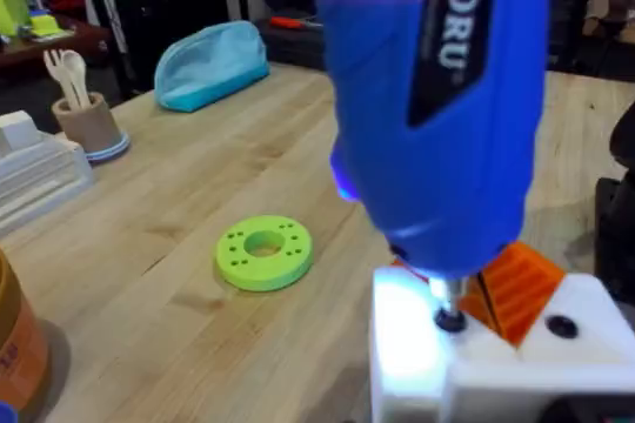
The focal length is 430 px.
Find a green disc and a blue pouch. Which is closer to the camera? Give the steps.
Green disc: pixel (263, 248), depth ≈ 41.6 cm
Blue pouch: pixel (213, 62), depth ≈ 68.3 cm
Depths: 41.6 < 68.3
Answer: green disc
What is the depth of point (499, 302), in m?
0.120
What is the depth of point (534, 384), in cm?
8.6
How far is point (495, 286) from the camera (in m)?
0.124
